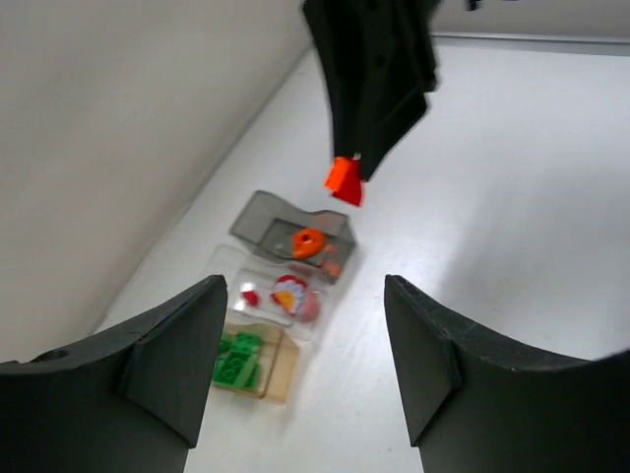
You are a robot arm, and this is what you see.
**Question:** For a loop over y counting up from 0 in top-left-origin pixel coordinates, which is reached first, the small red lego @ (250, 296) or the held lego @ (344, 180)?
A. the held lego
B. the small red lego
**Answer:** A

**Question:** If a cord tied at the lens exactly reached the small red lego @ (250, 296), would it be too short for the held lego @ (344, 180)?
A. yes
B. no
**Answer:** B

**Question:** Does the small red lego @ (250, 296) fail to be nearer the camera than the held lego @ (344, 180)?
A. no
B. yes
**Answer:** B

